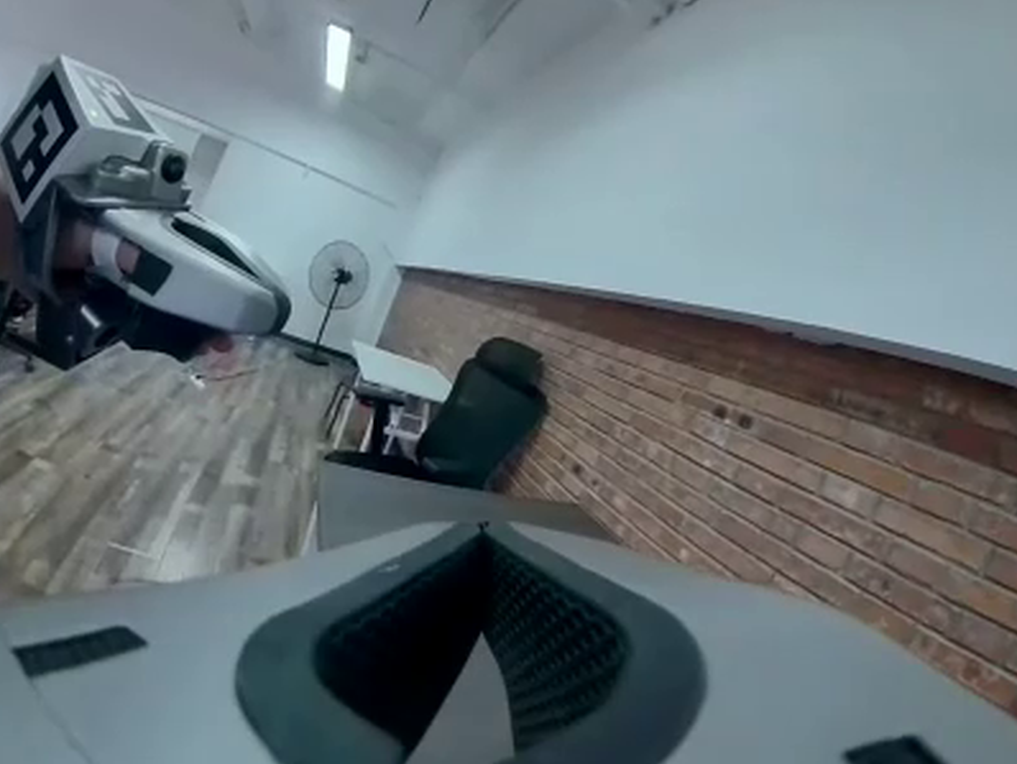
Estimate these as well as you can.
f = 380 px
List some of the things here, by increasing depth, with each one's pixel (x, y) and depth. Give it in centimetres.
1. black office chair: [484, 420]; 156.7 cm
2. black office chair: [507, 359]; 161.5 cm
3. white desk: [374, 364]; 197.6 cm
4. fluorescent ceiling light: [338, 39]; 242.9 cm
5. standing fan: [338, 277]; 397.0 cm

